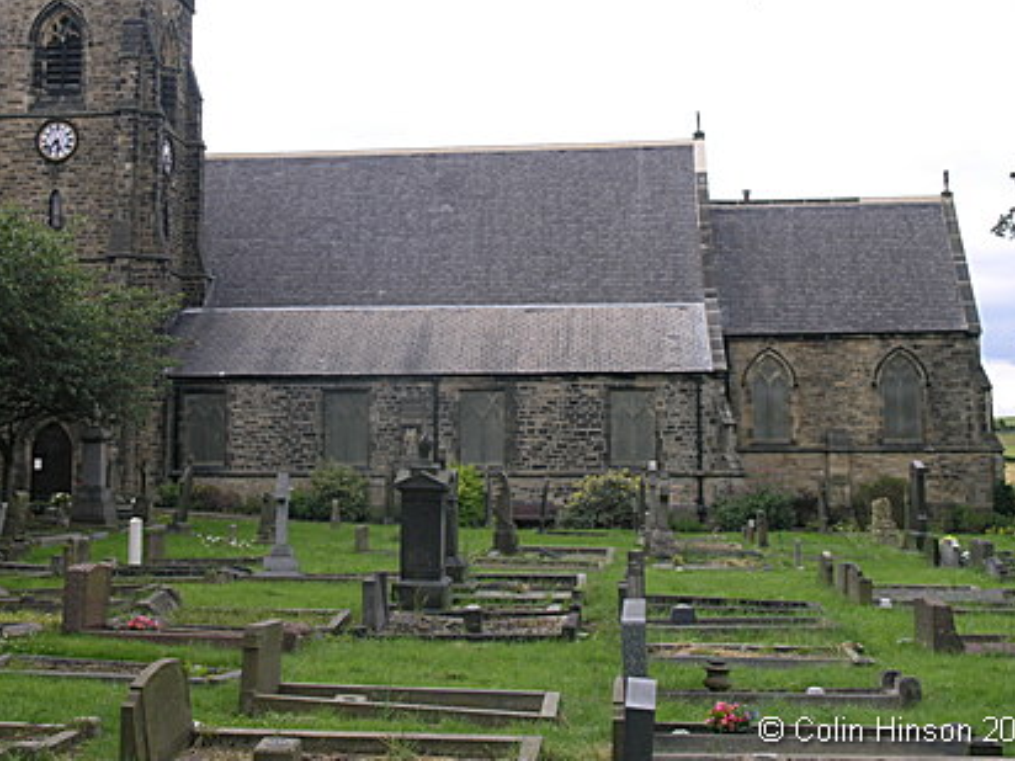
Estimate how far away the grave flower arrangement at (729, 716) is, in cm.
1010.2
